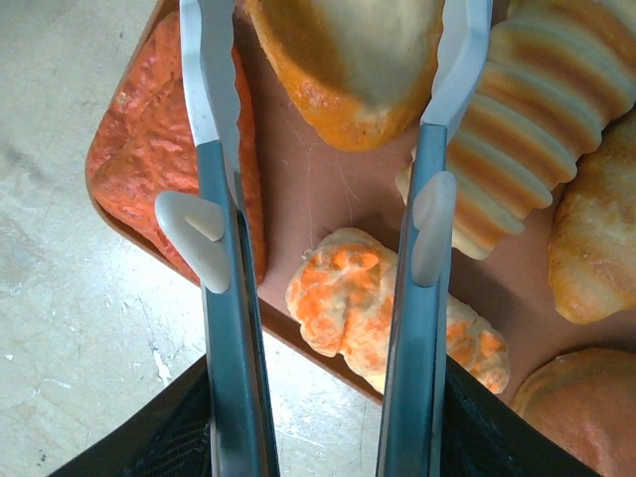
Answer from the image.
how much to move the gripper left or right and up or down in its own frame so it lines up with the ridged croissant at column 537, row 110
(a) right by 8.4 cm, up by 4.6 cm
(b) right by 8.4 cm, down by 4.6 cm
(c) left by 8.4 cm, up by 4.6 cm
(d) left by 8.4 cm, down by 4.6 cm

a

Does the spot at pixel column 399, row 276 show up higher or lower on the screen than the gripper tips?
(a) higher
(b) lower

a

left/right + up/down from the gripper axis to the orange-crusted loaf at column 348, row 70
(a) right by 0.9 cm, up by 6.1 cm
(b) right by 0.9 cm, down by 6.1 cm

a

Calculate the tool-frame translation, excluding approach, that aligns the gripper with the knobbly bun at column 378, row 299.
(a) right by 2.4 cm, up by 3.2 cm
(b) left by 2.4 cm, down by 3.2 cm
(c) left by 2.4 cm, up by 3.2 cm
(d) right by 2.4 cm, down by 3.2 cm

d

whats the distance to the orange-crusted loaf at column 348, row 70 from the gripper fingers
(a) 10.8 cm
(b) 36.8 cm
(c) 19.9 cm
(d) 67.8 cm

a

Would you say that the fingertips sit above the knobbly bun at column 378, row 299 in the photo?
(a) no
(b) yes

a

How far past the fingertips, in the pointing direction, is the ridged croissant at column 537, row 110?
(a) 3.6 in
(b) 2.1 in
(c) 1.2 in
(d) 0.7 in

a

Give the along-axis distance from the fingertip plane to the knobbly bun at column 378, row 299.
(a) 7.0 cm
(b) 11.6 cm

a

